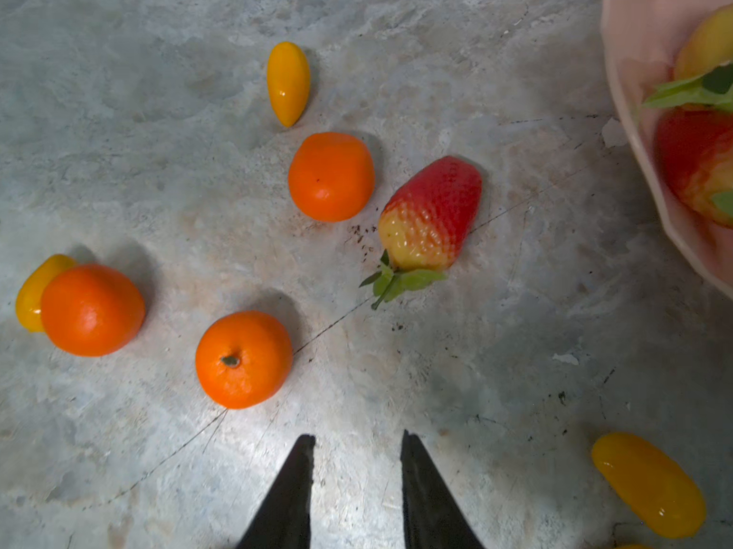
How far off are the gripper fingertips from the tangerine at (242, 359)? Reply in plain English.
The Euclidean distance from the gripper fingertips to the tangerine at (242, 359) is 0.067 metres.
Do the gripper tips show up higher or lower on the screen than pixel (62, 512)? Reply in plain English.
In the picture, the gripper tips appear higher than pixel (62, 512).
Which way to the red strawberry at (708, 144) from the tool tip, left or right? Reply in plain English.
For alignment with the red strawberry at (708, 144), the direction of travel is right.
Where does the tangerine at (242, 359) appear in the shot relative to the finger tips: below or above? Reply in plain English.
In the shot, the tangerine at (242, 359) is above the finger tips.
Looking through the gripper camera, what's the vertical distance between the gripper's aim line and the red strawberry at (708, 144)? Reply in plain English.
The end-effector-frame vertical offset from the gripper line to the red strawberry at (708, 144) comes out to 0.075 metres up.
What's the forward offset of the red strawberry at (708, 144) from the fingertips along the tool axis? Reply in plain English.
The approach depth from the fingertips to the red strawberry at (708, 144) is about 0.061 metres.
